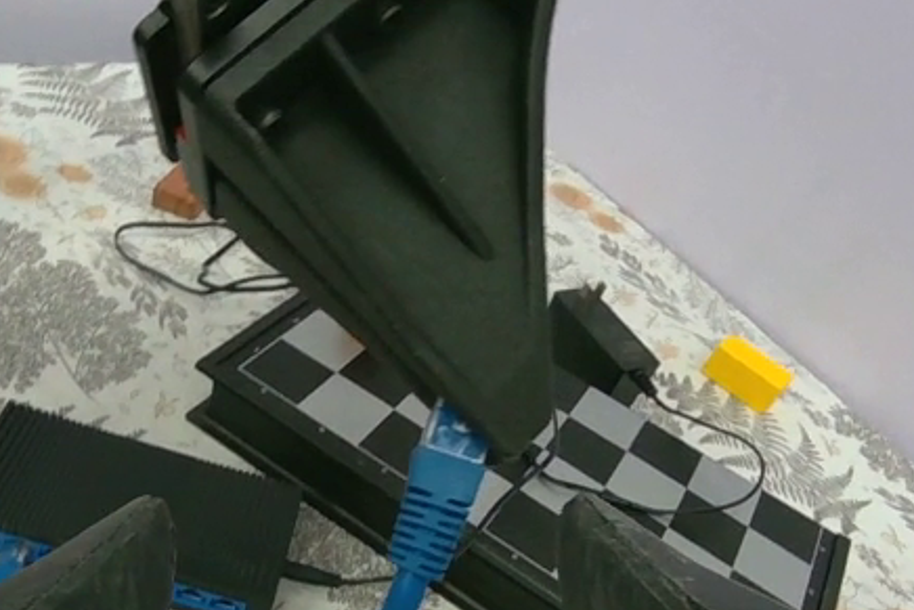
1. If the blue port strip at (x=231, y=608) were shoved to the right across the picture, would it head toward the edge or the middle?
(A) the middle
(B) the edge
(A)
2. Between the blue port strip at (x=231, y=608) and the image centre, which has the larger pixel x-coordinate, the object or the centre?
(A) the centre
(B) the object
(A)
